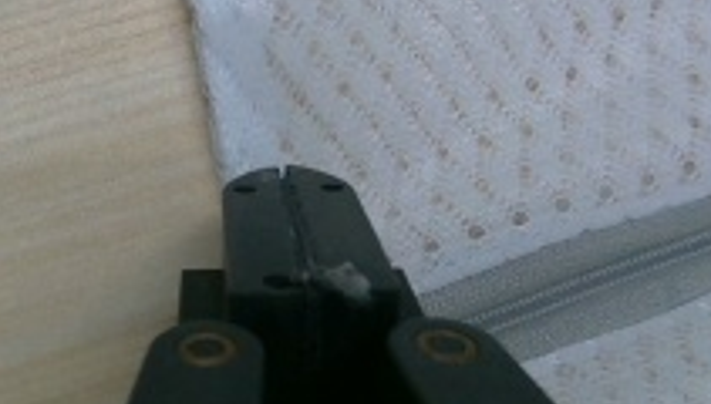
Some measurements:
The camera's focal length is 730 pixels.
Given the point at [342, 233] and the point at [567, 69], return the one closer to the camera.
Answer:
point at [342, 233]
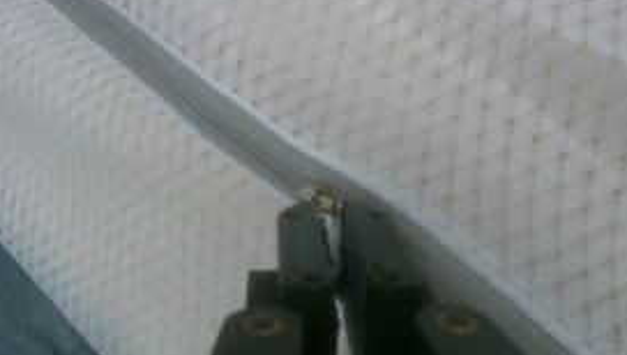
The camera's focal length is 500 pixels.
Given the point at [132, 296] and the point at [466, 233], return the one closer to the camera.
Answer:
point at [466, 233]
